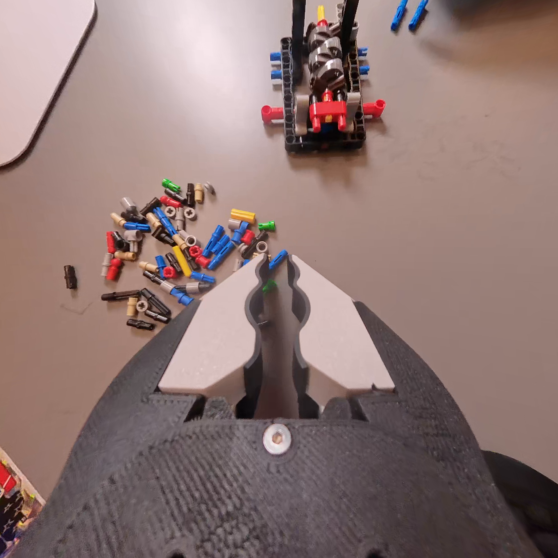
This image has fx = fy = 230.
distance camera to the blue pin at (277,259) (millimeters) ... 160
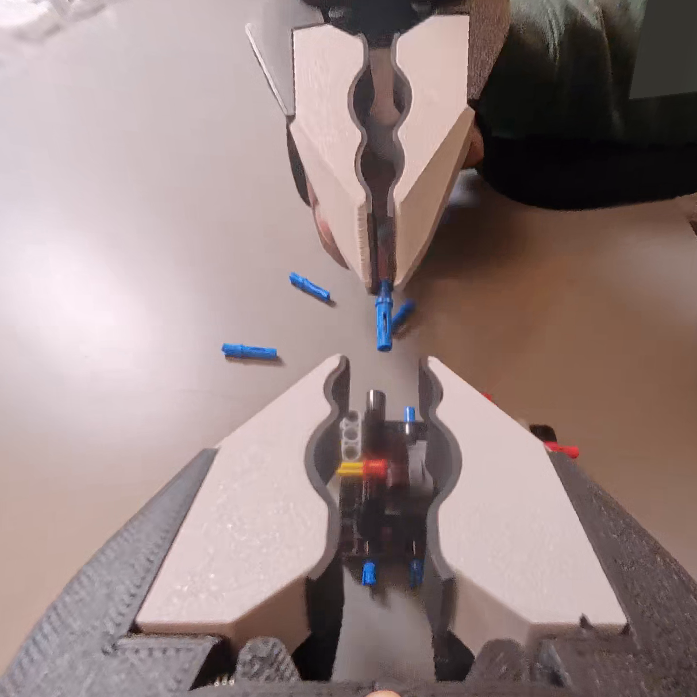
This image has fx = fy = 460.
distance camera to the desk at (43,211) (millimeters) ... 279
